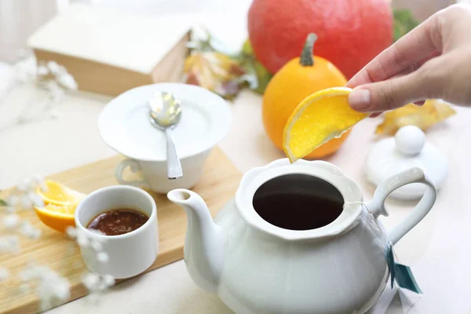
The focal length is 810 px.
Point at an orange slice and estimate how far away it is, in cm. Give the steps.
Location: (319, 122)
Endpoints: (283, 149), (351, 90)
Apparent size = √((351 - 283)² + (149 - 90)²) = 90 px
True size ≈ 7.5 cm
Depth = focal length · true size / apparent size = 810 · 7.5 / 90 = 67.5 cm
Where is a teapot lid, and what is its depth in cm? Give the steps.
Location: (406, 159)
Endpoints: (366, 159), (447, 163)
Apparent size = √((447 - 366)² + (163 - 159)²) = 81 px
True size ≈ 8.3 cm
Depth = focal length · true size / apparent size = 810 · 8.3 / 81 = 83.0 cm
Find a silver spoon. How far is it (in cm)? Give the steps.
Location: (166, 123)
Endpoints: (162, 92), (176, 178)
Apparent size = √((176 - 162)² + (178 - 92)²) = 87 px
True size ≈ 9.0 cm
Depth = focal length · true size / apparent size = 810 · 9.0 / 87 = 83.8 cm
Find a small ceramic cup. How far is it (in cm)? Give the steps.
Location: (160, 173)
Endpoints: (115, 176), (203, 169)
Apparent size = √((203 - 115)² + (176 - 169)²) = 88 px
True size ≈ 8.8 cm
Depth = focal length · true size / apparent size = 810 · 8.8 / 88 = 81.0 cm
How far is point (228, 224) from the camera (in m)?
0.67
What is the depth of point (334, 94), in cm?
66.5
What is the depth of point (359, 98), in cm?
65.0
